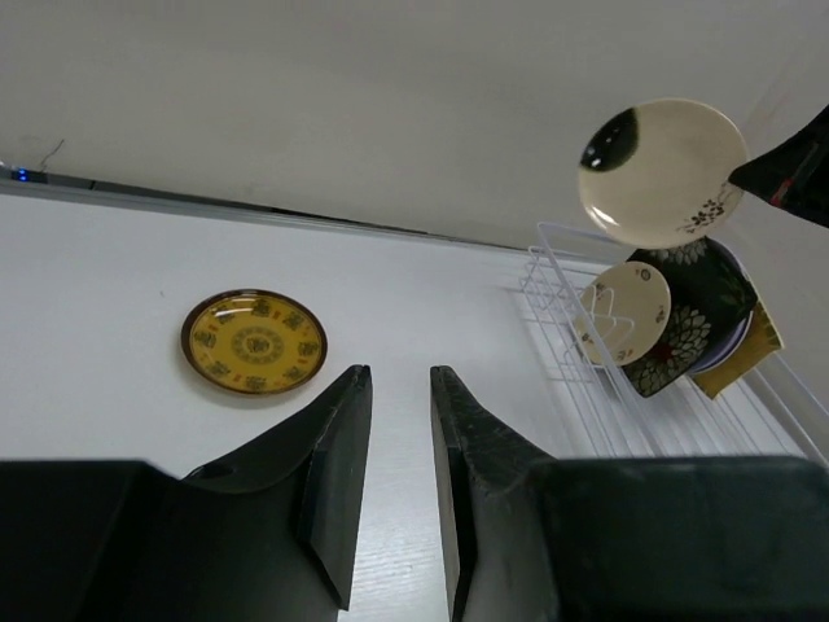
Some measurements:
Question: left or right of the jaws: the dark-yellow patterned round plate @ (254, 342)
Answer: left

Question: fingertips to the dark-yellow patterned round plate, forward component along the gripper's axis only?
Answer: about 23 centimeters

